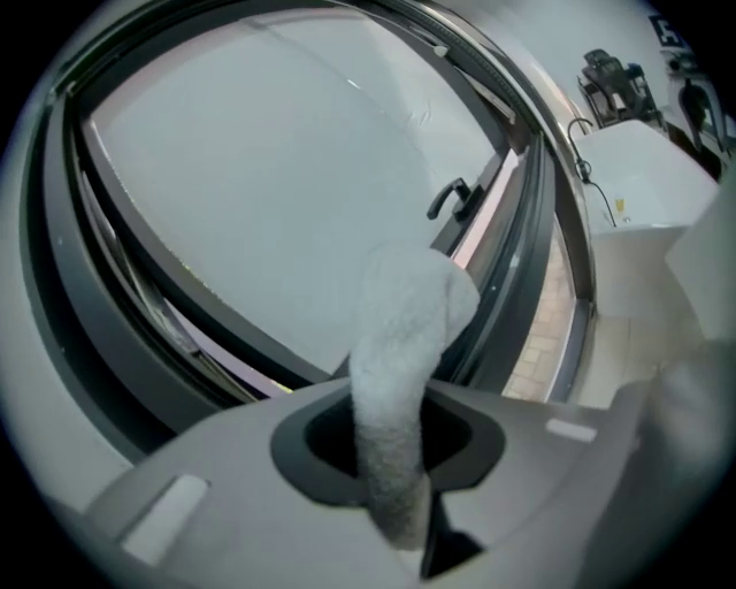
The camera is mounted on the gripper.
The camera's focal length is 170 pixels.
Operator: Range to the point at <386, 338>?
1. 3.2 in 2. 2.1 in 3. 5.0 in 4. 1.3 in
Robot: 1. 3.2 in
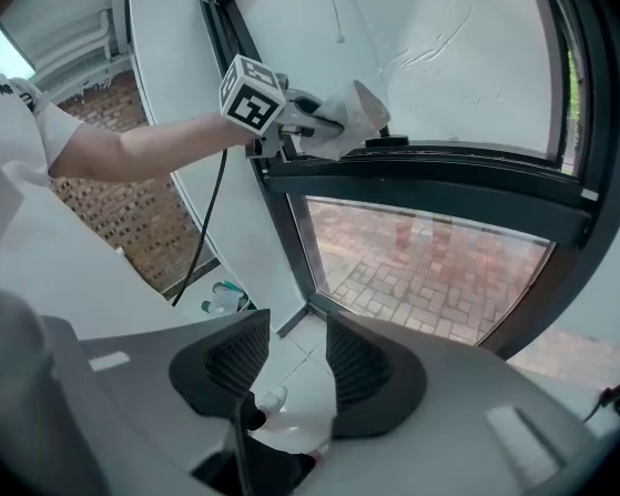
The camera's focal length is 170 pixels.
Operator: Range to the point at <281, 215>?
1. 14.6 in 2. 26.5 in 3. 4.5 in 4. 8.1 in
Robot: 2. 26.5 in
